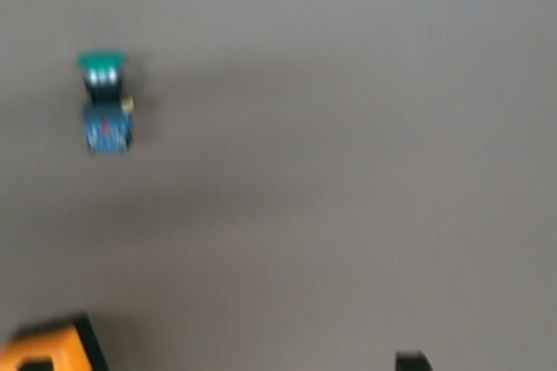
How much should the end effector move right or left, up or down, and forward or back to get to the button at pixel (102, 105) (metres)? left: 0.120, up: 0.065, forward: 0.321
